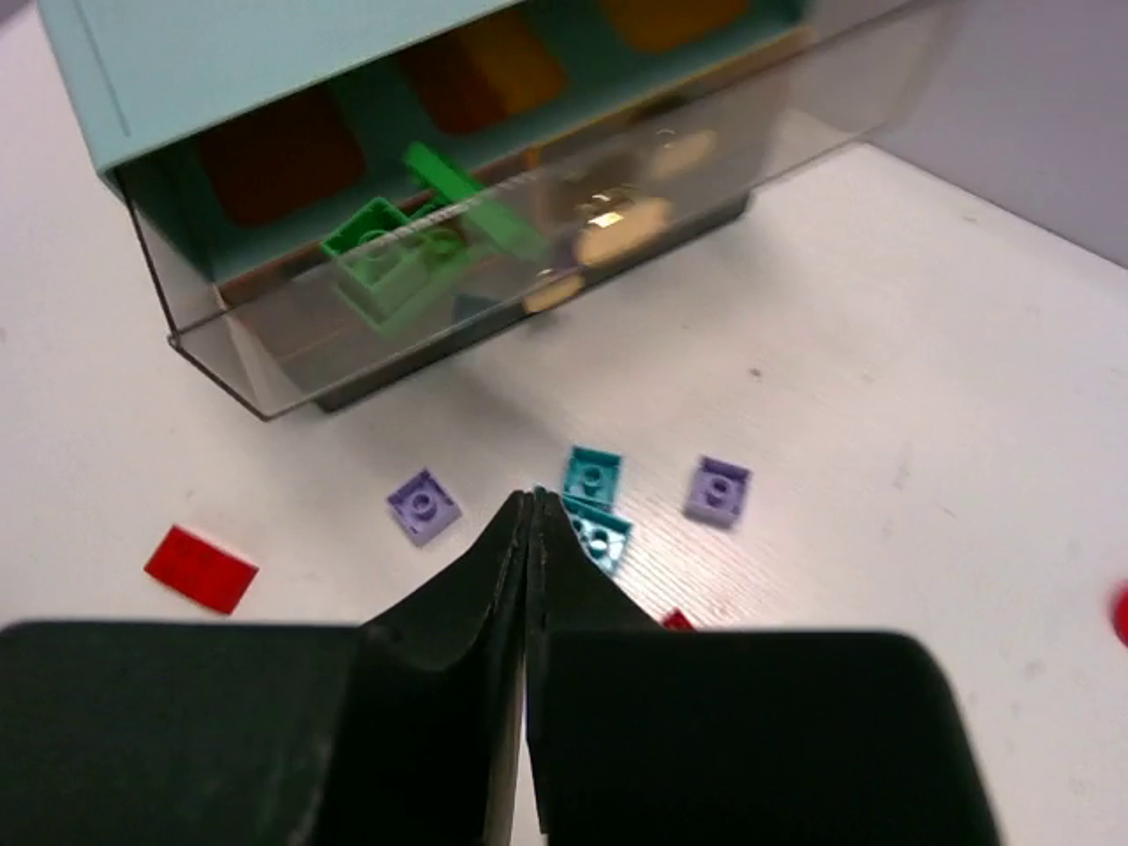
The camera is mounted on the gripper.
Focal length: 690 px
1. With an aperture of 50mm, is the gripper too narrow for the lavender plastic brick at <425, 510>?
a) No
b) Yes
a
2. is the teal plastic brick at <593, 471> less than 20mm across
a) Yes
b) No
b
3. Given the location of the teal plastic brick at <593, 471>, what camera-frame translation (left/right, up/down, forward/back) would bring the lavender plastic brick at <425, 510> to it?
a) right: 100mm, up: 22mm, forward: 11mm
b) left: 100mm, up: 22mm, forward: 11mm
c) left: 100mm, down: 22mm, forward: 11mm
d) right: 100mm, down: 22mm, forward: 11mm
a
